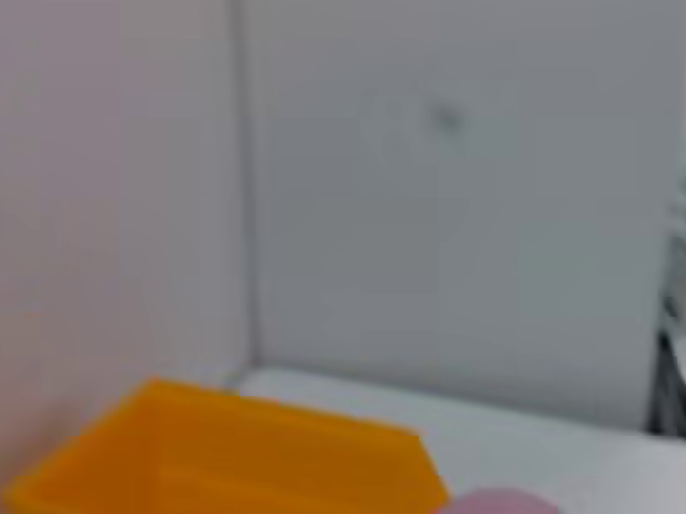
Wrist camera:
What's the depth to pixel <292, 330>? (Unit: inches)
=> Close to 28.5 inches.
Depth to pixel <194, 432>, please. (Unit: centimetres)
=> Roughly 45.8 centimetres.
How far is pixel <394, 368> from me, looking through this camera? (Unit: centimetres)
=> 70.5 centimetres, roughly.
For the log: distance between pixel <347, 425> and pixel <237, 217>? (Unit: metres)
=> 0.298 metres or so.
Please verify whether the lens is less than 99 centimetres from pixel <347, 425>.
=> Yes
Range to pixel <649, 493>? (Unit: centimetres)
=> The depth is 55.1 centimetres.
